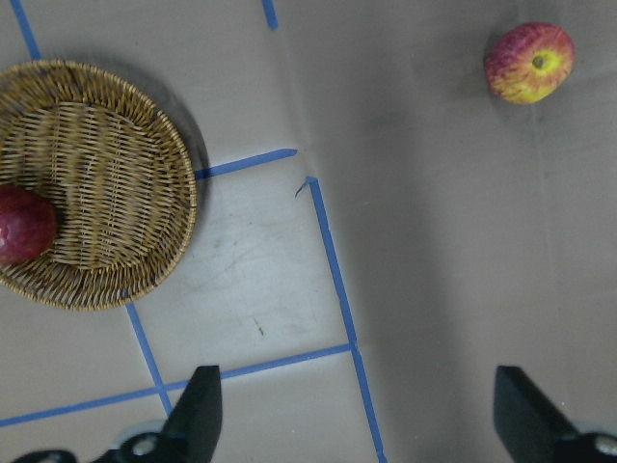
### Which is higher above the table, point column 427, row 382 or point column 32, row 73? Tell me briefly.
It's point column 32, row 73.

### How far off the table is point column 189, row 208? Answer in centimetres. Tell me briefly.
Its height is 3.1 cm.

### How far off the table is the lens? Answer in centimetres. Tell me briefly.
It's 47.1 cm up.

